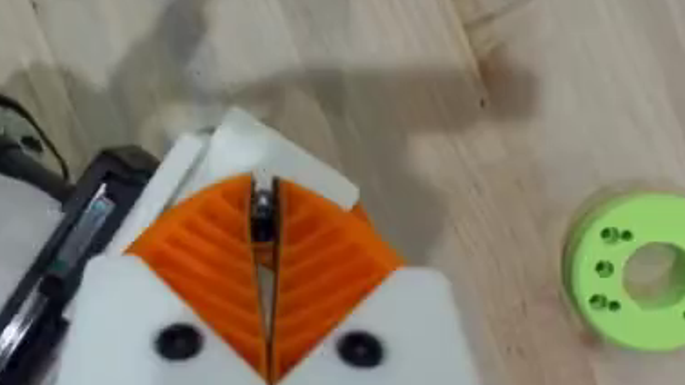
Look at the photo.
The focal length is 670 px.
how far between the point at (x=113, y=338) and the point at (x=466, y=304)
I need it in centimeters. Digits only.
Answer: 30.6
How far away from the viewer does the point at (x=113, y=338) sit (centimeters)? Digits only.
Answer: 13.3
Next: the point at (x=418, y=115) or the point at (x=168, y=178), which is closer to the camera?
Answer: point at (x=168, y=178)
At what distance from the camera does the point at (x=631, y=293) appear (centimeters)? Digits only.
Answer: 40.9
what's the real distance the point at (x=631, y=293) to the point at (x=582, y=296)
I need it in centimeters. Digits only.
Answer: 3.4
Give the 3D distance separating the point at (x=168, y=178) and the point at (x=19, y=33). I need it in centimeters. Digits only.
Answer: 24.2
